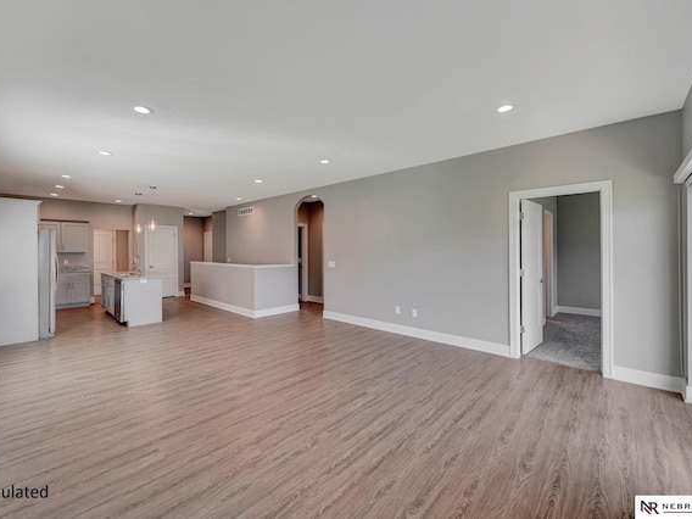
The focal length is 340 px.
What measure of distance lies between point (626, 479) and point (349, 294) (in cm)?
462

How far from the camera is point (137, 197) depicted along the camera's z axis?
7.94 metres

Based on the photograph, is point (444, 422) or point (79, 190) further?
point (79, 190)

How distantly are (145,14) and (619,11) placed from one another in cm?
261

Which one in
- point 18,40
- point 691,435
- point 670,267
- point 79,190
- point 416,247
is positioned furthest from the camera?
point 79,190

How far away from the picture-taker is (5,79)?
2461 mm

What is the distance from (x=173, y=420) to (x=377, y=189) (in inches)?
176

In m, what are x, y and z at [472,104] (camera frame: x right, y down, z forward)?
(1.11, -1.38, 3.03)

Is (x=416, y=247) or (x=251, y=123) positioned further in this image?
(x=416, y=247)

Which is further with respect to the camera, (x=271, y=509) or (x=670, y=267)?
(x=670, y=267)

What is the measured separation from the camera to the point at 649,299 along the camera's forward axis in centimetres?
343

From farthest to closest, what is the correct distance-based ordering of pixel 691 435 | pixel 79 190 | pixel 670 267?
pixel 79 190, pixel 670 267, pixel 691 435

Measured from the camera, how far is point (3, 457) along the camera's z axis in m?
2.16

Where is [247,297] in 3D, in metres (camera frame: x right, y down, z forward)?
(-2.07, 0.81, 7.01)

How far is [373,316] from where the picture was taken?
5922mm

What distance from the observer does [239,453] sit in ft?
7.35

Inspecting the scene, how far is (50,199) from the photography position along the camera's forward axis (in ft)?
26.5

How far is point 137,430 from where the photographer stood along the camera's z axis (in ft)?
8.21

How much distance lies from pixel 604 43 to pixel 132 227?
10.5m

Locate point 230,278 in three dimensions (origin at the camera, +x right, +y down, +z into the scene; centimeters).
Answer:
(-263, 43, 759)

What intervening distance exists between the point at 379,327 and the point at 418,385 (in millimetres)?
2404

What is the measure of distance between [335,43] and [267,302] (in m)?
5.68

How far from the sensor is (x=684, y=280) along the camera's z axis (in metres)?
3.20
